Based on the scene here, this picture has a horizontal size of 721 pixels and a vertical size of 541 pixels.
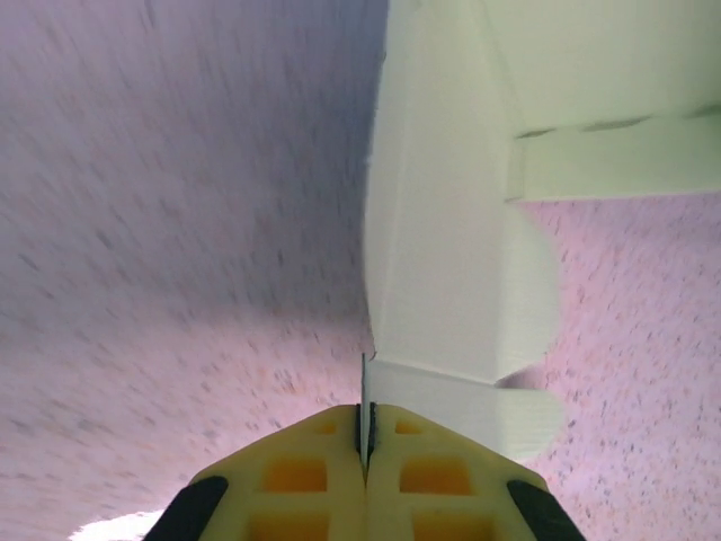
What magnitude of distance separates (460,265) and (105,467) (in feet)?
0.585

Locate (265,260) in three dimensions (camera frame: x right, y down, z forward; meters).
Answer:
(-0.044, -0.004, 0.203)

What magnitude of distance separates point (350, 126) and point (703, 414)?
11.43 inches

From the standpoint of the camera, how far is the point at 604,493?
9.93 inches

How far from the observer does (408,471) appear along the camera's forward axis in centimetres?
6.9

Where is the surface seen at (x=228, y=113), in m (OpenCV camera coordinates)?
(-0.062, -0.073, 0.204)

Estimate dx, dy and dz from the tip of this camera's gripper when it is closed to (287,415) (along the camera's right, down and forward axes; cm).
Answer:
(-3.4, 3.2, 10.6)

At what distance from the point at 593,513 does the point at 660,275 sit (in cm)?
15.4

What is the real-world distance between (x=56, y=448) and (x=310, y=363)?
0.105 metres

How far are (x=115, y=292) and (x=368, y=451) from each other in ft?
0.504

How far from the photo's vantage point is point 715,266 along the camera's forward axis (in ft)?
0.993

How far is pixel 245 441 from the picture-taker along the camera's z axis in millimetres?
192

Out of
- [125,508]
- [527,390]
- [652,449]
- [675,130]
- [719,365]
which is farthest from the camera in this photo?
[719,365]

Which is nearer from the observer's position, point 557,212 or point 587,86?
point 587,86

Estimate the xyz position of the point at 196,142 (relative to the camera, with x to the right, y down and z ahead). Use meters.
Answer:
(-0.074, -0.058, 0.198)

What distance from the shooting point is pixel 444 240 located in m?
0.211

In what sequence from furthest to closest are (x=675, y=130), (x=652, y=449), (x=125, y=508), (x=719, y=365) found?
(x=719, y=365)
(x=652, y=449)
(x=675, y=130)
(x=125, y=508)

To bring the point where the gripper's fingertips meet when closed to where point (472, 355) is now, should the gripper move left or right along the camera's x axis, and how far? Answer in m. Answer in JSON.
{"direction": "right", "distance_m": 0.056}

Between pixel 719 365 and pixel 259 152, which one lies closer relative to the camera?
pixel 259 152

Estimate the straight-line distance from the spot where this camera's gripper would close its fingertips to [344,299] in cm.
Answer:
12.2

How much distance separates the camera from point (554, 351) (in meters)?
0.251

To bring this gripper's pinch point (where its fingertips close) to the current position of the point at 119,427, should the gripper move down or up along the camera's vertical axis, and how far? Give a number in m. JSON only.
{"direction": "down", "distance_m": 0.030}

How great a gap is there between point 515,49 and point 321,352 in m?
0.171

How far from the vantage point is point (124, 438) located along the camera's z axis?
17.7cm

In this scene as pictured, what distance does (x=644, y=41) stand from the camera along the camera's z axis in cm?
18.5

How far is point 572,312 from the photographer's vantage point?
0.258 metres
